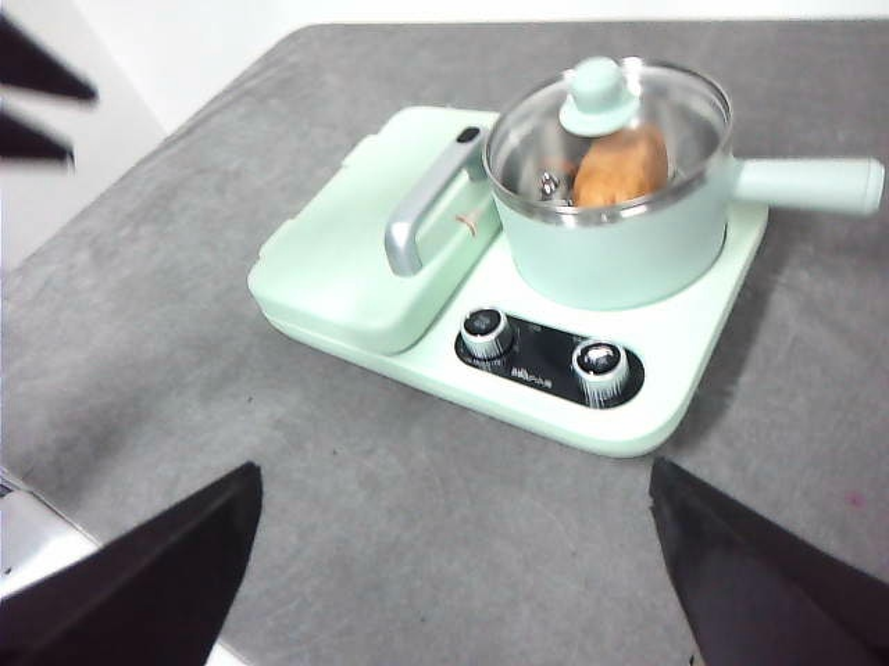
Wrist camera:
In the camera's view, which way, left or right, should the lid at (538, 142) be pushed to move it away from the gripper?
Answer:
Right.
During a left-to-right gripper sweep in the camera's view, is the lid reached after or before the gripper's present spot?
Answer:
After.
